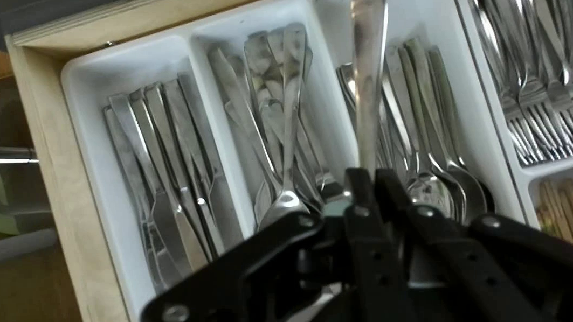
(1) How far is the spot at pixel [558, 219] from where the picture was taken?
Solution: 37.1 cm
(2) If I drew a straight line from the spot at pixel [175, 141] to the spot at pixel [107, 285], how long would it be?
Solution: 14.4 cm
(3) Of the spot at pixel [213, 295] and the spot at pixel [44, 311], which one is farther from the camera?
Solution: The spot at pixel [44, 311]
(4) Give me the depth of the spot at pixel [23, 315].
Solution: 115.8 cm
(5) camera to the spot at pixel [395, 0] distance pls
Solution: 38.9 cm
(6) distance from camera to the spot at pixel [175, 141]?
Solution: 39.6 cm
